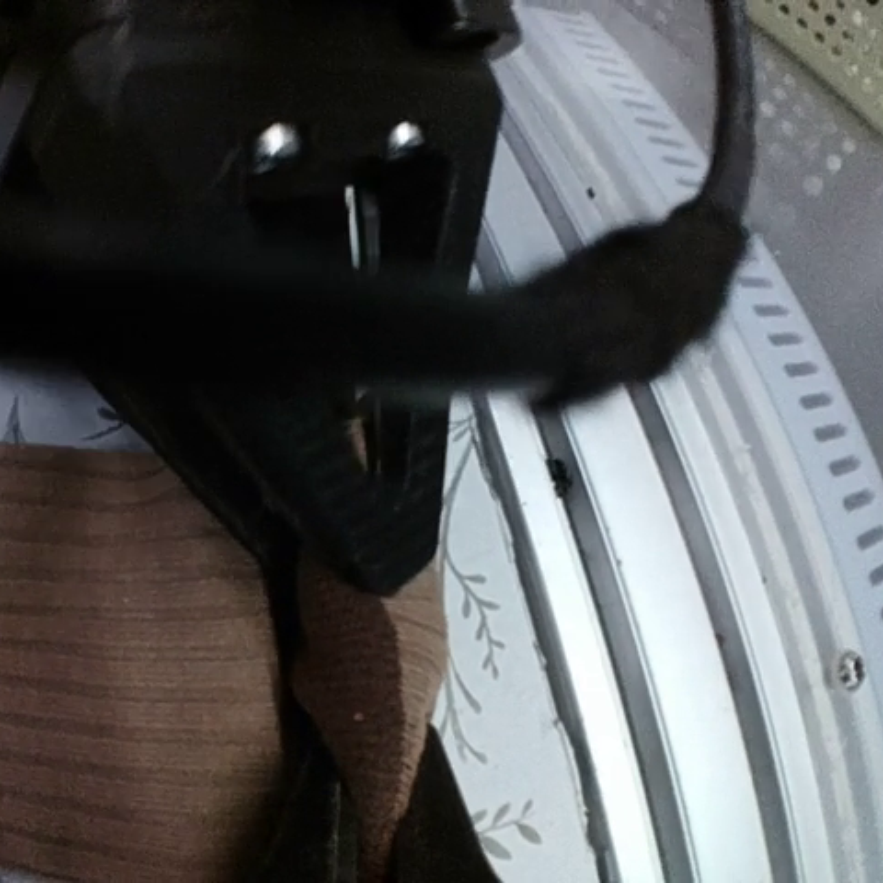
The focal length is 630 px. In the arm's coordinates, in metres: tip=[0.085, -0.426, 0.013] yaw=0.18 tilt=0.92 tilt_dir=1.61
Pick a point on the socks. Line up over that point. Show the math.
Socks: at (32, 624)
Where the gripper would land: (377, 749)
Error right in the image ≈ -0.061 m
Error up in the image ≈ 0.017 m
Image right, in the arm's axes = (cos(yaw), sin(yaw)) = (cos(0.18), sin(0.18)) = (0.984, 0.179)
Image up, in the arm's axes = (-sin(yaw), cos(yaw)) = (-0.179, 0.984)
Move = error right × image right + error up × image up = -0.061 × (0.984, 0.179) + 0.017 × (-0.179, 0.984) = (-0.063, 0.006) m
Goal = tip + move = (0.085, -0.426) + (-0.063, 0.006) = (0.022, -0.420) m
Length of the move = √((-0.063)² + 0.006²) = 0.063 m
Already lined up (within 0.02 m)? 0.063 ≥ 0.02, so no
